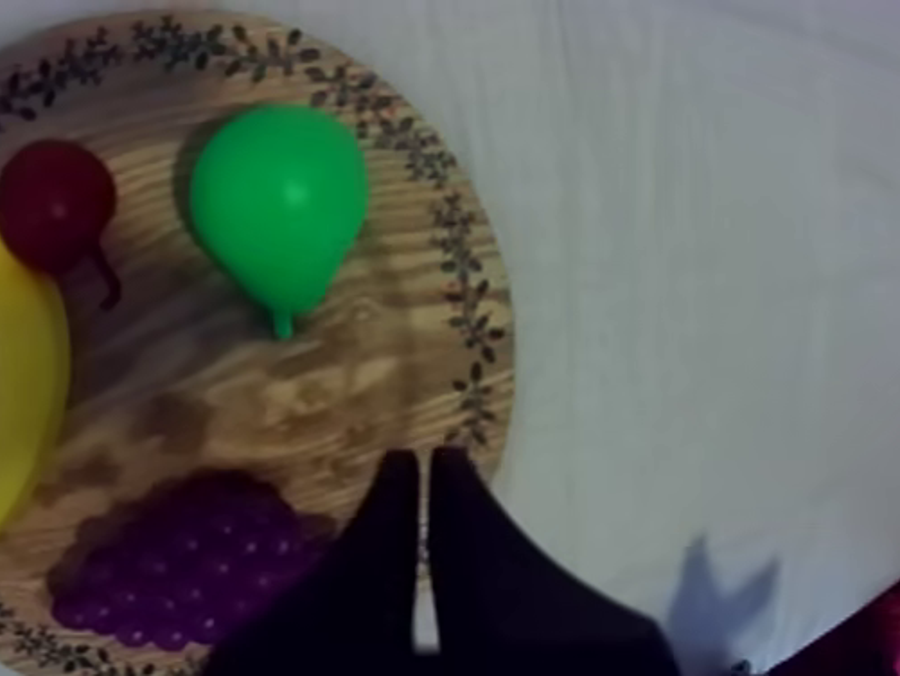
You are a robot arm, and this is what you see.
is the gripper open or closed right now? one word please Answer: closed
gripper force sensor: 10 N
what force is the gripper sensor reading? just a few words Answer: 10 newtons
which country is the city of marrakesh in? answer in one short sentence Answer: marrakesh is in morocco.
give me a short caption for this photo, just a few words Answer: toy fruit on a patterned wooden plate
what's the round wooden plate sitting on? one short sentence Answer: the plate is sitting on a whitish cloth-like surface.
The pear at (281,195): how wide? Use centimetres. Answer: 6.8
